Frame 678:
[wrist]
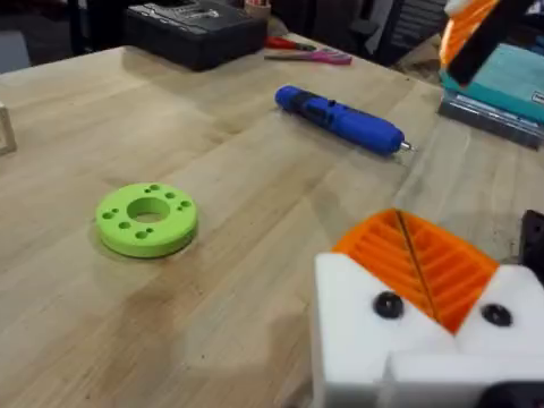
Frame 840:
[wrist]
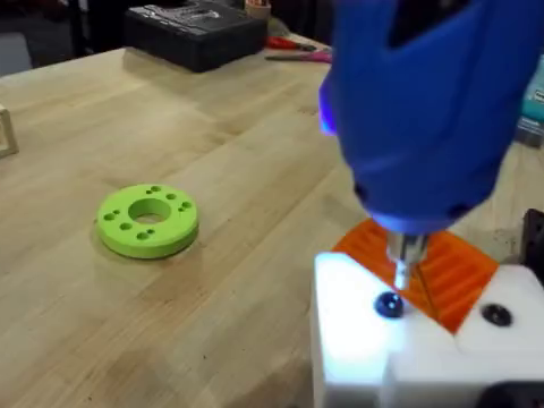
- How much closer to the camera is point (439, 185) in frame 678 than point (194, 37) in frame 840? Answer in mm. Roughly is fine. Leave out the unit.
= 130
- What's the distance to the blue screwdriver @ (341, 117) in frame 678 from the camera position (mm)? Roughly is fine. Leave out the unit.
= 590
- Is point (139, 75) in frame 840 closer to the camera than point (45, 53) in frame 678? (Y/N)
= Y
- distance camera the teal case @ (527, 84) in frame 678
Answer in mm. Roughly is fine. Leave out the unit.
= 714
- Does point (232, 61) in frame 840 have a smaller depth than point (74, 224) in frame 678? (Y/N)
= N
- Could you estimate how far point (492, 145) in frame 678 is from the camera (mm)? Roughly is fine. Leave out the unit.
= 689
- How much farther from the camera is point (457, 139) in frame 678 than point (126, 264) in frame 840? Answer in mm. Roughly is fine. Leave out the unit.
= 323
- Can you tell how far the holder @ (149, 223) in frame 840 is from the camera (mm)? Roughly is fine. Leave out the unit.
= 402
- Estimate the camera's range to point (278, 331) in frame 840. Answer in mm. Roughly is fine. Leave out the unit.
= 331
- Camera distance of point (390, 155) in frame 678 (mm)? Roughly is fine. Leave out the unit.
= 600
